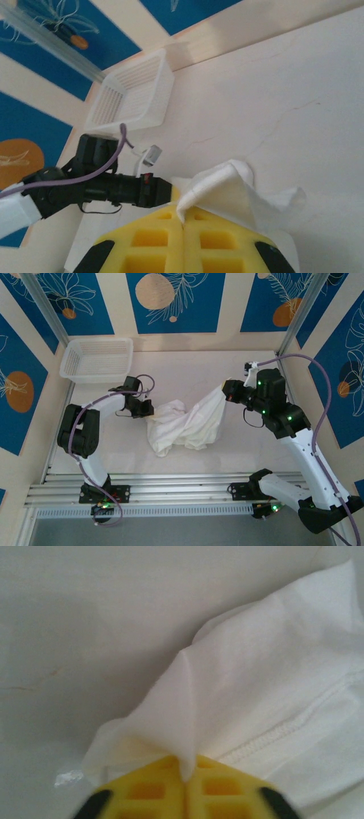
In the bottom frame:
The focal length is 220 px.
Now find how far the stitched hem near (284, 728) is from pixel (176, 606).
A: 17.4 inches
B: 4.4 inches
C: 2.2 inches
D: 8.7 inches
B
How far would I have to move to get from pixel (333, 618) to pixel (134, 691) in a straight line?
A: 9.0 inches
B: 4.1 inches
C: 6.1 inches
C
Which object, the stitched hem near (284, 728) or pixel (61, 722), has more distance to the camera?
A: pixel (61, 722)
B: the stitched hem near (284, 728)
B
Which of pixel (134, 691) or pixel (268, 665) is the shorter distance from the camera?
A: pixel (134, 691)
B: pixel (268, 665)
A
Looking at this photo, what's the depth of pixel (176, 606)?
A: 7.7 inches
B: 4.3 inches
B
Pick the farther one: pixel (163, 573) or pixel (333, 618).
A: pixel (333, 618)
B: pixel (163, 573)
A
how far away is pixel (163, 652) from the camera in this shot
A: 2.6 inches
B: 0.9 inches
C: 1.6 inches
D: 4.4 inches
D
Can you measure pixel (163, 573) to pixel (163, 652)?
A: 0.5 inches
B: 0.9 inches
C: 1.4 inches
C
